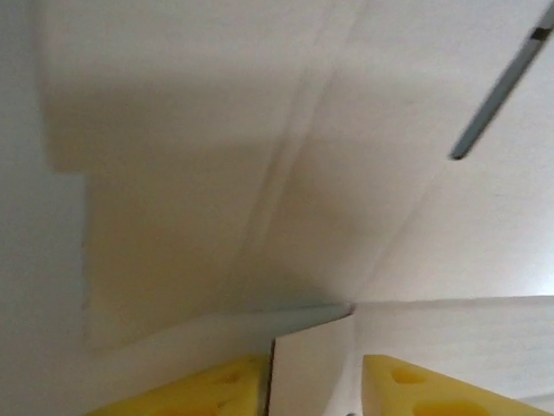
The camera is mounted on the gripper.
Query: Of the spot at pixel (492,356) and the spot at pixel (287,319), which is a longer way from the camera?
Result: spot at pixel (492,356)
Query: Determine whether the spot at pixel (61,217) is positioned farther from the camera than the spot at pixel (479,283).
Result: No.
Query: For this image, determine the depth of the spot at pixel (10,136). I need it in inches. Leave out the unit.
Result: 3.3
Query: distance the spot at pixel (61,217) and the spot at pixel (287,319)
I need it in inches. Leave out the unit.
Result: 2.0
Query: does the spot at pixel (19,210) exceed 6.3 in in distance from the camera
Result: No.
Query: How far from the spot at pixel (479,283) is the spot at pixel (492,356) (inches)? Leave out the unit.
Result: 0.9
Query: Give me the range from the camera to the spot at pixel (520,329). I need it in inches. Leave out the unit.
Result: 5.0
